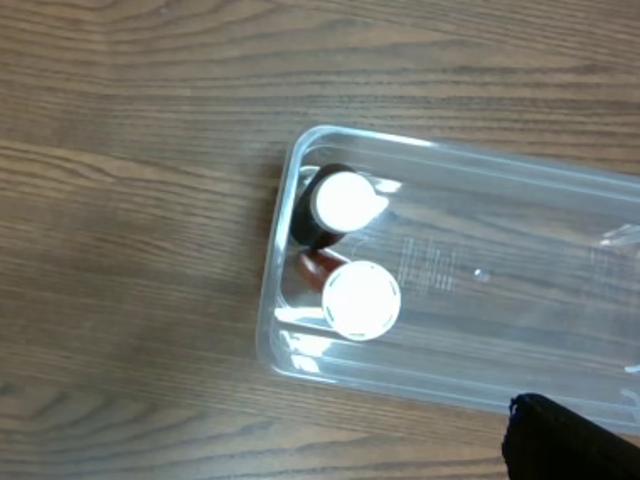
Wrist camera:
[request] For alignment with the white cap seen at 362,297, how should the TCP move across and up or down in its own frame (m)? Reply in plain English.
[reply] The in-plane displacement from the gripper axis to the white cap seen at 362,297 amounts to 0.052 m to the right and 0.062 m down.
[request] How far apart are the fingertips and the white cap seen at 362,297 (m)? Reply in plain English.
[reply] The gap between the jaw tips and the white cap seen at 362,297 is about 0.151 m.
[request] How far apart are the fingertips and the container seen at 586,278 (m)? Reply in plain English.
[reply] The gap between the jaw tips and the container seen at 586,278 is about 0.384 m.
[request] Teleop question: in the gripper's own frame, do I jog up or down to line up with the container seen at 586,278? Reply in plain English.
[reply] In the gripper's frame, pointing straight at the container seen at 586,278 requires the gripper to move down.
